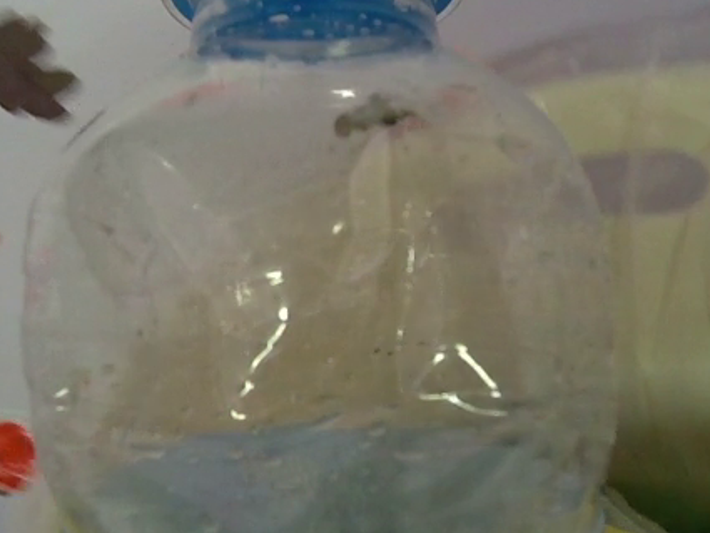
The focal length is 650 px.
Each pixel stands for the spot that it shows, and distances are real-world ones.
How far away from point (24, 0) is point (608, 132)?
0.631 ft

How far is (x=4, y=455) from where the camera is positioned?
397mm

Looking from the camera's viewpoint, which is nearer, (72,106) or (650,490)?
(72,106)

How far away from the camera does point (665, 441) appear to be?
0.302 meters

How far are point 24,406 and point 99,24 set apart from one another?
24.2 cm

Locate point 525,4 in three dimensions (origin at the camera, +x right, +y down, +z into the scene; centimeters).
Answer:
(6.2, -9.6, 24.3)

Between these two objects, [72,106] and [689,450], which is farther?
[689,450]

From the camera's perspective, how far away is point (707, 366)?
0.849ft

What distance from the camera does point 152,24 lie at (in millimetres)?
226

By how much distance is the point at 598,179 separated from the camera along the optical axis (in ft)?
0.687

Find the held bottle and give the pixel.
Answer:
(321,303)

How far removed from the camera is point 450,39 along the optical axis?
0.814 feet

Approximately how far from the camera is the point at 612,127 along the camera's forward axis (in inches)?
7.70

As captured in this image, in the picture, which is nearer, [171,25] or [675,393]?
[171,25]

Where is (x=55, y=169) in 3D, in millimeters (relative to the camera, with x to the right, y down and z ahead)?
(-122, -39, 259)

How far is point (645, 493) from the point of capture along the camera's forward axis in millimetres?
336

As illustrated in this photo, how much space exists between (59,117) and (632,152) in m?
0.202

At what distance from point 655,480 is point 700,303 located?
131 mm
